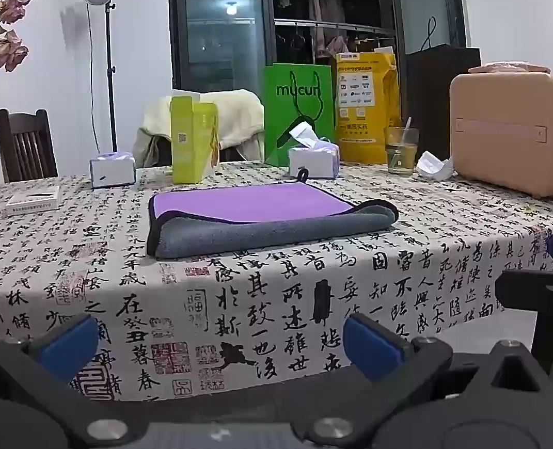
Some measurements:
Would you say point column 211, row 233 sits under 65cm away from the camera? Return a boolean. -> true
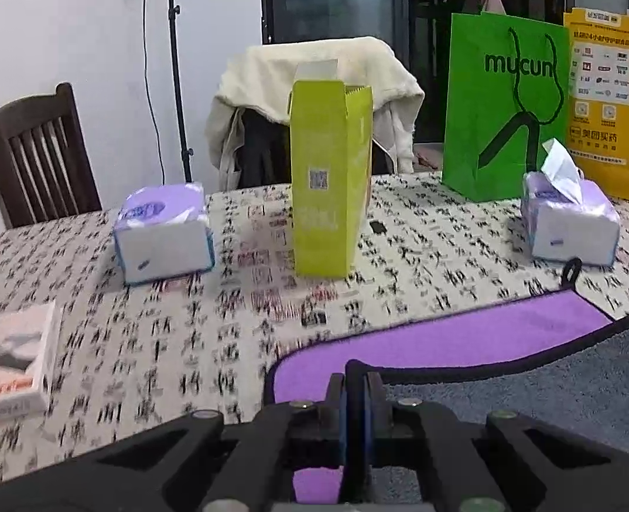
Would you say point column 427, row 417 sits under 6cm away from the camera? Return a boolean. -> false
